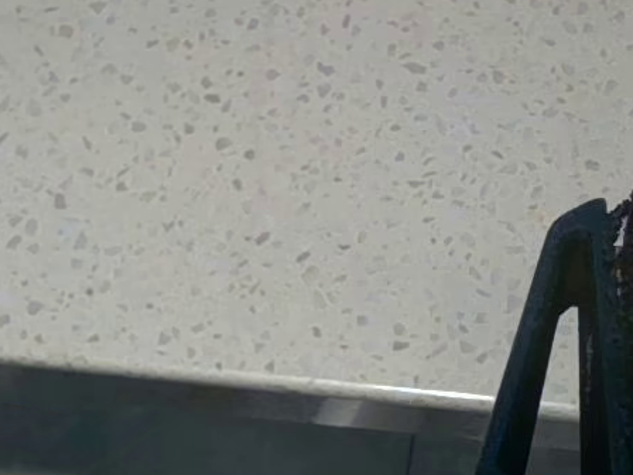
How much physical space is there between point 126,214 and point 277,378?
0.201 ft

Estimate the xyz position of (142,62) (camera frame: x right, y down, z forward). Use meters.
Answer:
(-0.046, -0.048, 0.272)

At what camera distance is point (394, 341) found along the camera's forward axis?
0.738ft

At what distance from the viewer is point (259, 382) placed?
227 millimetres

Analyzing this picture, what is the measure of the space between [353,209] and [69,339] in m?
0.076

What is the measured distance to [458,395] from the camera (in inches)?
8.52

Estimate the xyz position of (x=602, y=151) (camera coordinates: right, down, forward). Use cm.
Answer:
(7.6, -2.3, 23.5)

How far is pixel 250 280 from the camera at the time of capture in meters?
0.239

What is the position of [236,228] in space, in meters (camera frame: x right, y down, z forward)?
(-0.019, -0.002, 0.245)

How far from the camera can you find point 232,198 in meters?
0.249

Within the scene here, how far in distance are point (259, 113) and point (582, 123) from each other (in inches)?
3.45

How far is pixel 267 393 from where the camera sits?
0.229 meters

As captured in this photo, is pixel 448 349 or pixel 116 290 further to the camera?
pixel 116 290

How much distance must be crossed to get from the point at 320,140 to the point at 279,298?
46 mm

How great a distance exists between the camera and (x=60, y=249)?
252mm

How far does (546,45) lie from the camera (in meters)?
0.252

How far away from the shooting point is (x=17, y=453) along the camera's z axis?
1.122 m

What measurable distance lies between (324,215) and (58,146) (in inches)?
2.94

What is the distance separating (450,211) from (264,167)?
0.051 meters
